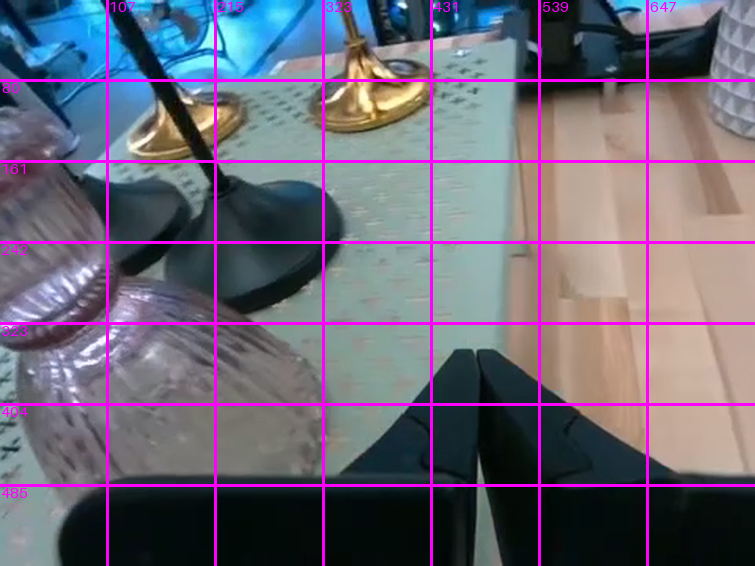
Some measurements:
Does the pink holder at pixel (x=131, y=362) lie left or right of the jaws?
left

